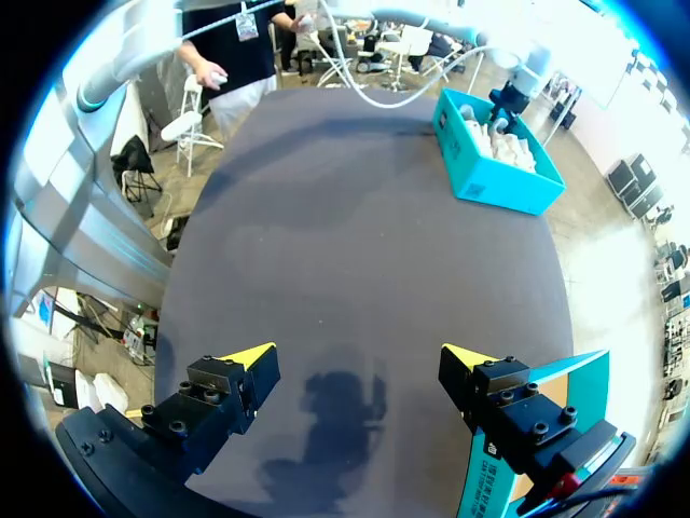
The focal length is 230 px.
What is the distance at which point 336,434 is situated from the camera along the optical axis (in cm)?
29.3

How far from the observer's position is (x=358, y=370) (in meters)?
0.34

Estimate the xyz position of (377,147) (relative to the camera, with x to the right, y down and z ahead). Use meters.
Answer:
(0.047, -0.316, 0.551)

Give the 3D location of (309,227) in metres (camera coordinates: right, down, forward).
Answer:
(-0.100, -0.076, 0.439)

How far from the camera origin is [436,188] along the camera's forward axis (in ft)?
1.65

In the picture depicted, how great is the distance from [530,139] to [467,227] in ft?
1.40

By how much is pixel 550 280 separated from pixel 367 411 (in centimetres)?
52.6

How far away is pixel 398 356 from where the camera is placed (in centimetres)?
35.3

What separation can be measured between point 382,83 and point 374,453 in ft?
11.15

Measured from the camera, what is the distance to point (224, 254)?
40.5 centimetres

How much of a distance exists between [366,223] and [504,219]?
1.170 feet

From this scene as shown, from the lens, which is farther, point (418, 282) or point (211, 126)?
point (211, 126)

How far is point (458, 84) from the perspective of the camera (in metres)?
2.69

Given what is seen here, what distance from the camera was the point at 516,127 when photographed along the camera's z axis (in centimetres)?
53.1

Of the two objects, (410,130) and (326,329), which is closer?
(326,329)

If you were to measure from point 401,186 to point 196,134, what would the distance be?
213.9 cm

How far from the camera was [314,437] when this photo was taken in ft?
0.94

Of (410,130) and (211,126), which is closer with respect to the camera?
(410,130)

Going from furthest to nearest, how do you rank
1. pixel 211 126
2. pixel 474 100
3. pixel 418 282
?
pixel 211 126 → pixel 474 100 → pixel 418 282

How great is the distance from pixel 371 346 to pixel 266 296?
0.662 ft

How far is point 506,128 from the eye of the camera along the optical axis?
0.51 meters

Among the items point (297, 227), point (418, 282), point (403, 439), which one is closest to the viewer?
point (403, 439)

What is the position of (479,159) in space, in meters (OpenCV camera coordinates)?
(0.239, -0.213, 0.375)
